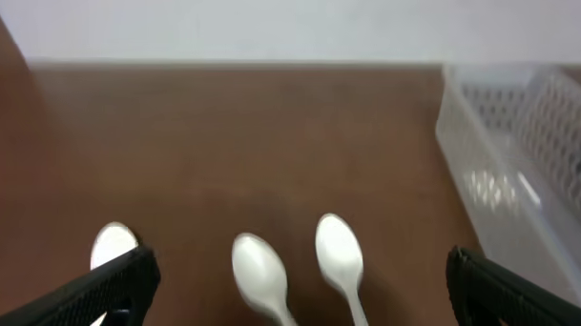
The white spoon near (337, 245) — how far ahead of the fingertips along the approach axis? [mm] Reply in plain English.
About 133 millimeters, forward only.
Which way should I jog the tool to line it up with the white container near (519, 125), left or right? Reply in plain English.
Confirmed: right.
Give the horizontal offset in the image from the fingertips to the white spoon near (337, 245). [mm] Reply in plain English.
34 millimeters right, approximately.
Compute the distance along the gripper's forward axis from the finger tips to the white container near (519, 125). [mm] Reply in plain English.
Still 298 millimeters.
